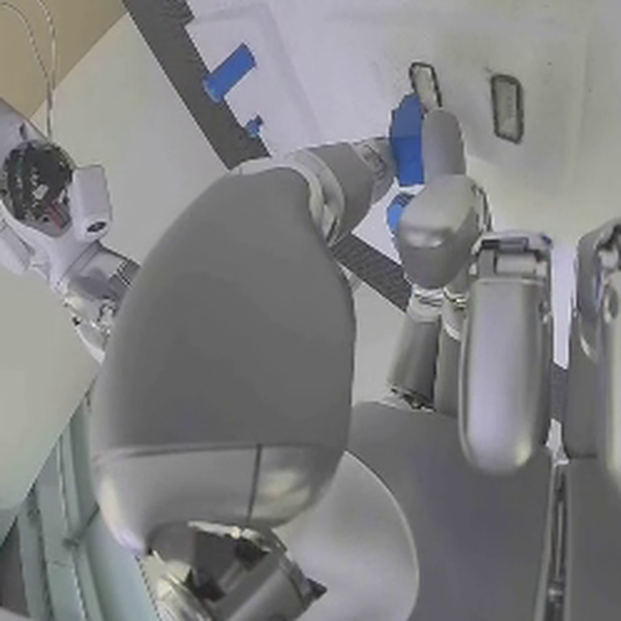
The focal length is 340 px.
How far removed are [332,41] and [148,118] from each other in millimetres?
1532

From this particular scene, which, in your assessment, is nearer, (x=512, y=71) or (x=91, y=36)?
(x=512, y=71)

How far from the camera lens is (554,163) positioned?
9.4 centimetres

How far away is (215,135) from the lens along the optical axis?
22.32 inches

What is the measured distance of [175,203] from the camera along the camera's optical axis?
161.0cm

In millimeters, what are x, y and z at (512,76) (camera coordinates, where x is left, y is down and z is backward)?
(-64, -59, -83)

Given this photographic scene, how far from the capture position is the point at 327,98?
191 mm

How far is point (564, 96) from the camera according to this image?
74 mm

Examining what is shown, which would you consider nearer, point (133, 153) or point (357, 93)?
point (357, 93)

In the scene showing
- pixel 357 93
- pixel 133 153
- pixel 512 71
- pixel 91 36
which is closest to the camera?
pixel 512 71

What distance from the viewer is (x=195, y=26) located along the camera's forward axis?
0.805 ft

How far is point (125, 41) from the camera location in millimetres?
1134

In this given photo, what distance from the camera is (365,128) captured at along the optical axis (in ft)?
0.60

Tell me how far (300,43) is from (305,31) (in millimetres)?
14

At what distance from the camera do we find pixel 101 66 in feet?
3.69

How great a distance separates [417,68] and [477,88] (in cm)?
2.6

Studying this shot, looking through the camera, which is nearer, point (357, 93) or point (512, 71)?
point (512, 71)

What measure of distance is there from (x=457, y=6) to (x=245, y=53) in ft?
0.53

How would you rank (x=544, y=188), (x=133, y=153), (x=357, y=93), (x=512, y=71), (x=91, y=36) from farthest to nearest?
(x=133, y=153), (x=91, y=36), (x=357, y=93), (x=544, y=188), (x=512, y=71)

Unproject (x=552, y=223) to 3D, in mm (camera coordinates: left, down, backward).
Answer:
(-104, -26, -119)

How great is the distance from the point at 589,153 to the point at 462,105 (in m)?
0.05

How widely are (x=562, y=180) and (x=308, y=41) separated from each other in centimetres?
14.5

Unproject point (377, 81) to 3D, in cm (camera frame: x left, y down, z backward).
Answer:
(-3.0, -8.5, -13.9)
